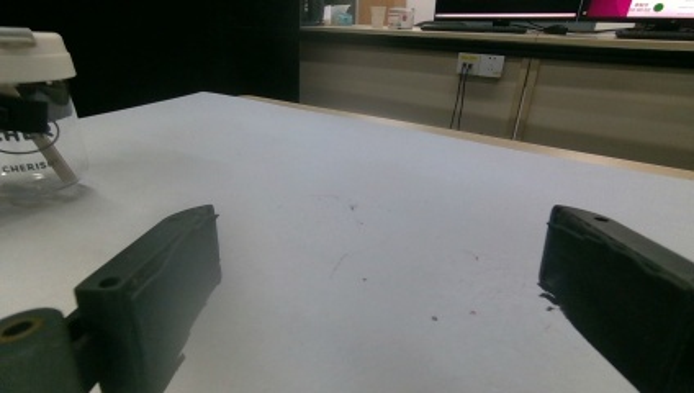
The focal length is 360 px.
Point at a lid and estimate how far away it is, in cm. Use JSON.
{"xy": [35, 56], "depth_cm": 24.7}
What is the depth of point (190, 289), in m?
0.075
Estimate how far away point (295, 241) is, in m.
0.247
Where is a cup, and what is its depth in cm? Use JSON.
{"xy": [378, 18], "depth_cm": 175.0}
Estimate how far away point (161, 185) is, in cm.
32.3
